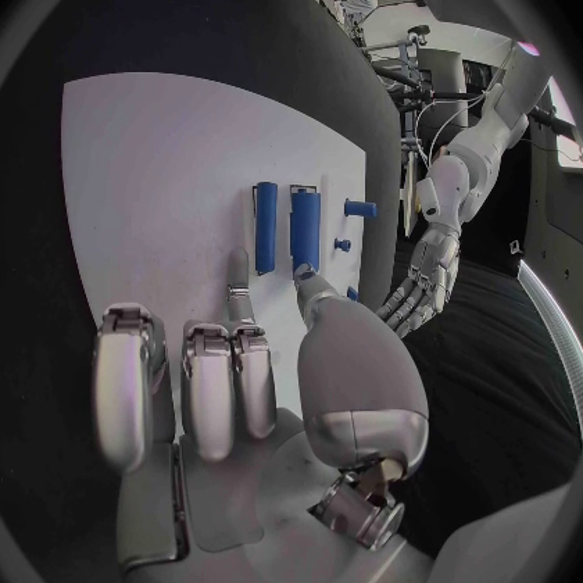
- Measure the straight-line distance from the point at (x=299, y=222) to the point at (x=160, y=292). Report lengths in centimetres.
- 11.3 cm
- Measure the straight-line distance from the point at (x=396, y=135) to the point at (x=167, y=225). Report lengths in centimetres.
- 70.4 cm
- Measure the straight-line distance from the point at (x=213, y=204) to the point at (x=260, y=276). Report lengths in centimetres.
- 6.5 cm
- Along the viewing direction, how far away is the point at (x=231, y=283), in centimetres?
- 12.9 cm
- Give the depth of the point at (x=160, y=292) relative to the camera. Report lengths in centimetres.
- 9.8 cm
